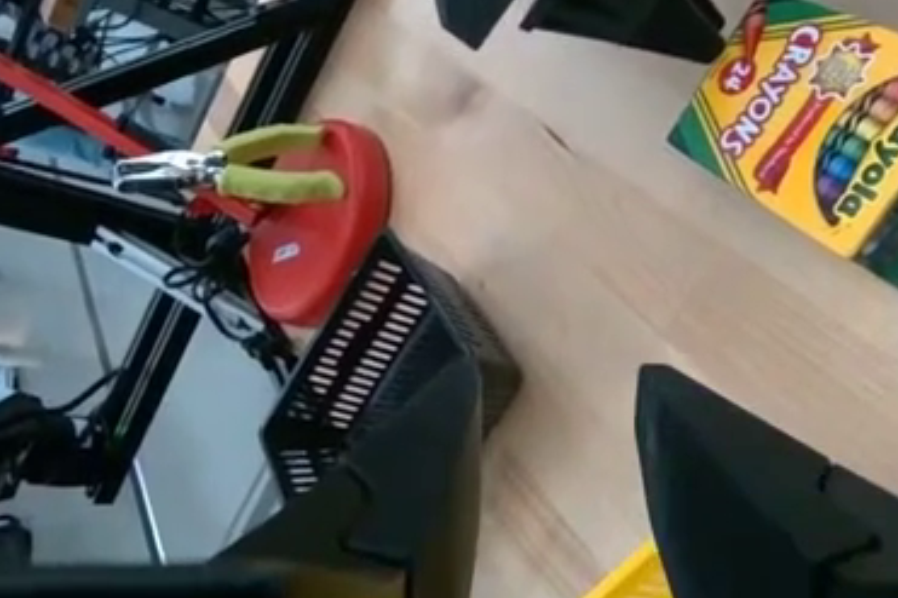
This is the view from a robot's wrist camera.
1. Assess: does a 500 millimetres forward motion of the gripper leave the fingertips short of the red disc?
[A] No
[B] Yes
[A]
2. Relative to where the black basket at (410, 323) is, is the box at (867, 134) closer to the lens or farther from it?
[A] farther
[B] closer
[B]
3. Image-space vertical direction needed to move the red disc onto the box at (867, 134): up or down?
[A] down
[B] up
[B]
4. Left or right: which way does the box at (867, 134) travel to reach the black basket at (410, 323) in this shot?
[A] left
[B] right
[A]
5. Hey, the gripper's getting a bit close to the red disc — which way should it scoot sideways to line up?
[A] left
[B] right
[A]
